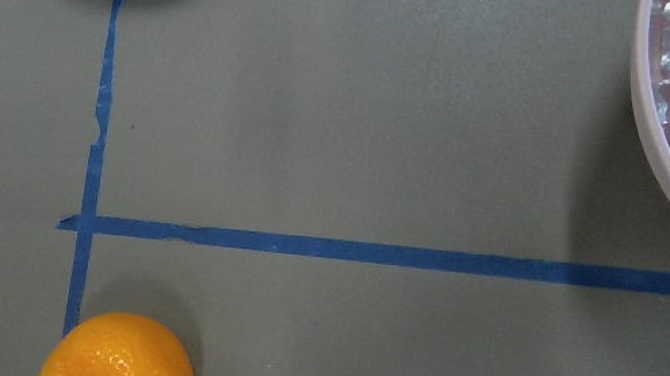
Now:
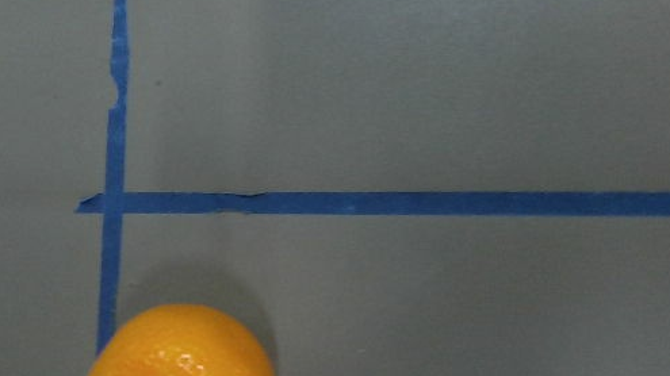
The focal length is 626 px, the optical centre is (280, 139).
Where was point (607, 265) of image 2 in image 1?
[475, 316]
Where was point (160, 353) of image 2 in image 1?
[97, 352]
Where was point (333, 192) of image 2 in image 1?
[262, 232]
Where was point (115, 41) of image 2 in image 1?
[102, 88]
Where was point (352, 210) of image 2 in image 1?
[275, 248]
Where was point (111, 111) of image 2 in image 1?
[92, 147]
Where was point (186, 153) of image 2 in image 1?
[147, 187]
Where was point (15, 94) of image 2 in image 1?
[17, 124]
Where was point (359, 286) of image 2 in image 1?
[274, 312]
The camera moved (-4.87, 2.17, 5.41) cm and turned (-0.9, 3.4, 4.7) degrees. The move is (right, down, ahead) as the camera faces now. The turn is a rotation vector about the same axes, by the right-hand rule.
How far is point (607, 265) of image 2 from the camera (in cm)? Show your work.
Match in image 1: (475, 316)
Lens distortion: small
With the camera's turn undone = (475, 316) rotated by (0.9, -3.4, -4.7) degrees = (447, 288)
Disparity in x = 447 − 607 = -160 px
Pixels from centre = 447 − 280 = 167 px
Depth = (focal length × move right − pixels from centre × move ahead) / disparity = (626 × (-4.87) − 167 × 5.41) / (-160) = (-3048.62 − 903.47) / (-160) = -3952.09 / (-160) = 24.7 cm
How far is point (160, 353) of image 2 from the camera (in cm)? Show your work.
Match in image 1: (97, 352)
Lens distortion: small
With the camera's turn undone = (97, 352) rotated by (0.9, -3.4, -4.7) degrees = (75, 361)
Disparity in x = 75 − 160 = -85 px
Pixels from centre = 75 − 280 = -205 px
Depth = (focal length × move right − pixels from centre × move ahead) / disparity = (626 × (-4.87) − (-205) × 5.41) / (-85) = (-3048.62 − (-1109.05)) / (-85) = -1939.57 / (-85) = 22.8 cm
